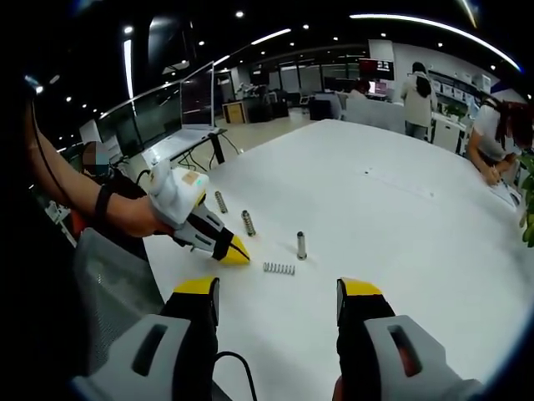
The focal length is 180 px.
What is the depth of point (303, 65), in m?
4.168
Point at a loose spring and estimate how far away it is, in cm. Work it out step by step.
Position in the image: (279, 268)
Edges: (262, 266), (295, 270)
Span in pixels = √((295 - 262)² + (270 - 266)²) = 33 px
True span ≈ 5.4 cm
Distance from the camera = focal length · true span / span in pixels = 180 · 5.4 / 33 = 29.5 cm
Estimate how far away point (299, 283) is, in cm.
25.1
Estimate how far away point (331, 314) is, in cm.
20.1
